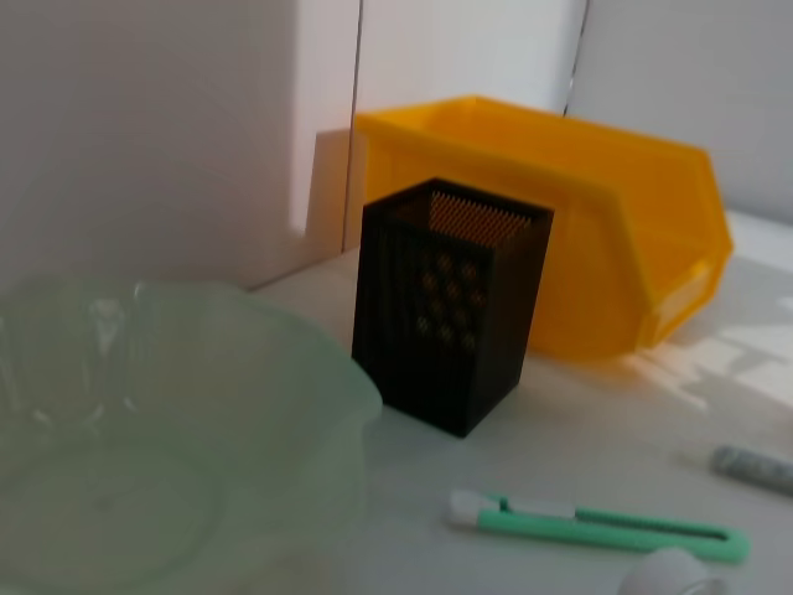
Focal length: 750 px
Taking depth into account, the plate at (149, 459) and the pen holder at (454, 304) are fifteen centimetres apart.
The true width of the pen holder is ten centimetres.
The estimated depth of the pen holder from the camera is thirty-five centimetres.
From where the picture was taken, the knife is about thirty-two centimetres away.
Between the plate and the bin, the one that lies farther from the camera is the bin.
